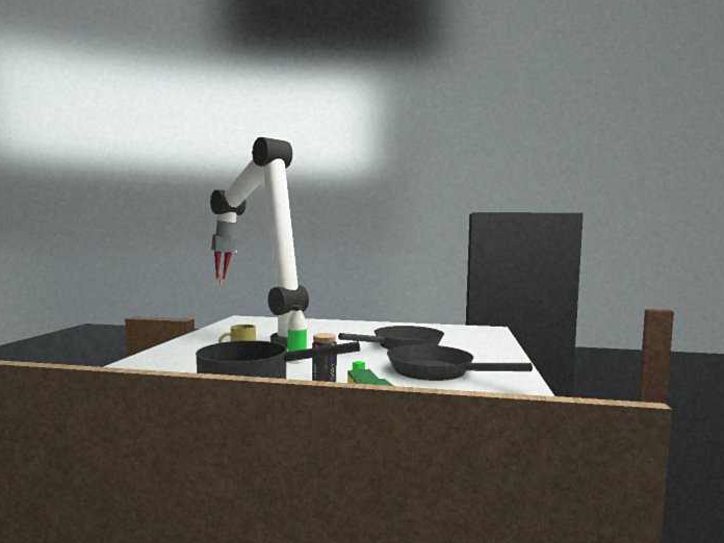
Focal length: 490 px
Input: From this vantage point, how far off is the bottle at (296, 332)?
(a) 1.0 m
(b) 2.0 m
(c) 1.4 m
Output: (c) 1.4 m
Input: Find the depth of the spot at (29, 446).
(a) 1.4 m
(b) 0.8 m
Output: (b) 0.8 m
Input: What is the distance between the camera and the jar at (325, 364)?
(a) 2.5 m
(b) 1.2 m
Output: (b) 1.2 m
